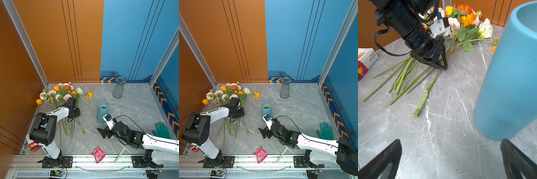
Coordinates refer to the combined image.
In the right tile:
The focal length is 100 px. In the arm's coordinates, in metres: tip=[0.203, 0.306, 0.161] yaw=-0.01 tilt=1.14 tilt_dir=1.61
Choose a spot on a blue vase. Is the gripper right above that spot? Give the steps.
Blue vase: pixel (535, 69)
Going straight down, the gripper lands at: (457, 158)
Offset right in the image ≈ 0.073 m
Offset up in the image ≈ 0.039 m
Image right, in the arm's axes = (cos(yaw), sin(yaw)) = (cos(-0.01), sin(-0.01)) = (1.000, -0.010)
Image up, in the arm's axes = (-sin(yaw), cos(yaw)) = (0.010, 1.000)
Move = offset right * image right + offset up * image up = 0.073 * (1.000, -0.010) + 0.039 * (0.010, 1.000) = (0.073, 0.038) m
Target = tip + move = (0.203, 0.306) + (0.073, 0.038) = (0.276, 0.344) m
Distance to move = sqrt(0.073^2 + 0.038^2) = 0.082 m
Lined up (within 0.02 m)? 0.082 >= 0.02, so no
